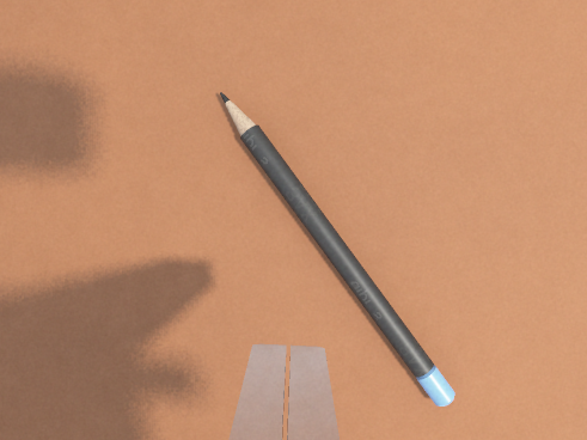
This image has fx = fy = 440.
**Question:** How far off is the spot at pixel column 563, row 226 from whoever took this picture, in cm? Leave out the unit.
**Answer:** 13

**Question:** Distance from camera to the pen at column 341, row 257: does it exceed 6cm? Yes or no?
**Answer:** yes

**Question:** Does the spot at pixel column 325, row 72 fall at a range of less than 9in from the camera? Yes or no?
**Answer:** yes

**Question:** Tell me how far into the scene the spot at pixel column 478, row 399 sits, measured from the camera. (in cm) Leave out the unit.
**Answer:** 14

